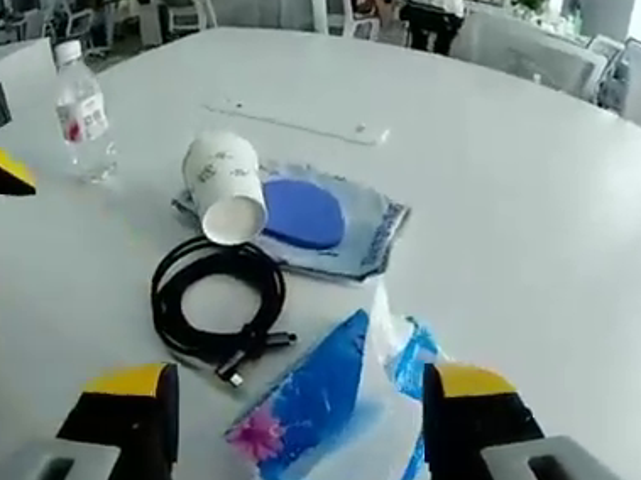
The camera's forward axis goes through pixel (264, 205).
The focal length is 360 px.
The camera defines the axes x right, y down, z forward. What's the position of the bottle relative to it in millimeters?
=> (-243, -125, 346)
Using a camera-centered coordinate system with x right, y down, z forward, where is the cup, in millimeters?
=> (-56, -23, 286)
